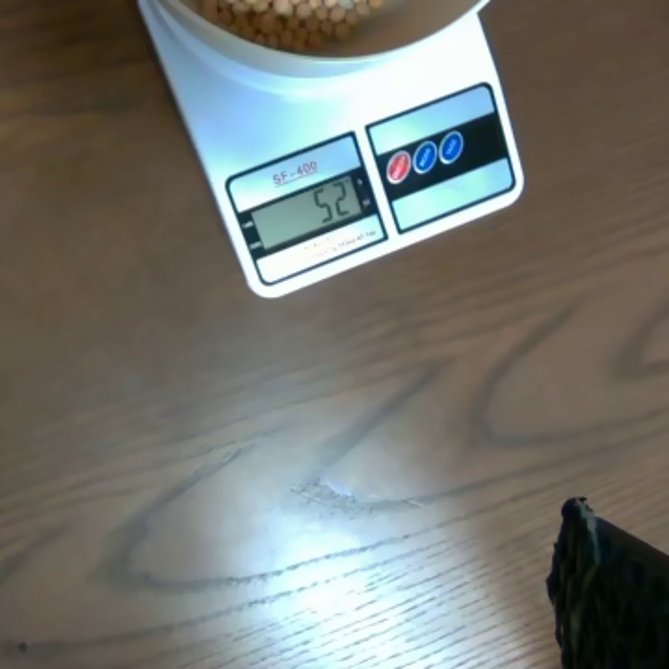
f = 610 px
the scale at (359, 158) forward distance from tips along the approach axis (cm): 22.9
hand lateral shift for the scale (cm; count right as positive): 4.0
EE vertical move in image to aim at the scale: up
